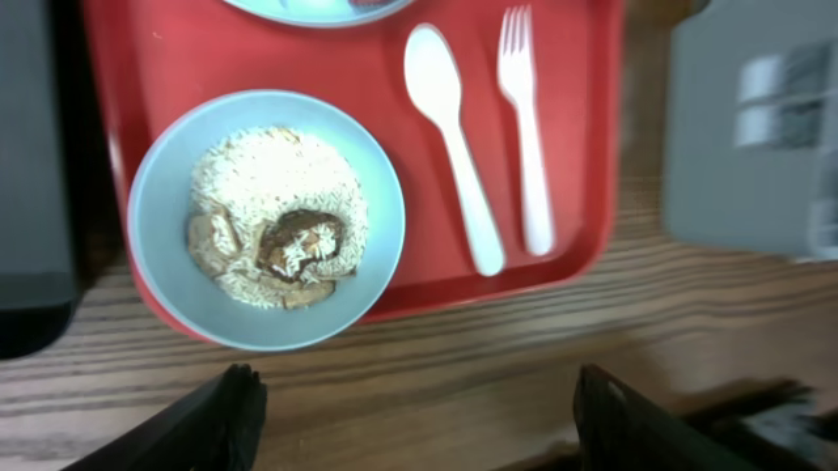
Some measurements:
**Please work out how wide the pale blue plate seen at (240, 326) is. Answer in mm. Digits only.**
120

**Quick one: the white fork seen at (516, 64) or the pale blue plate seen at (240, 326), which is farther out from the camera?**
white fork

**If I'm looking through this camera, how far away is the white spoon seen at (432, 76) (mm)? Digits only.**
245

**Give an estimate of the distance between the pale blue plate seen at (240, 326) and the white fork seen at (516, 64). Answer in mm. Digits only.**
221

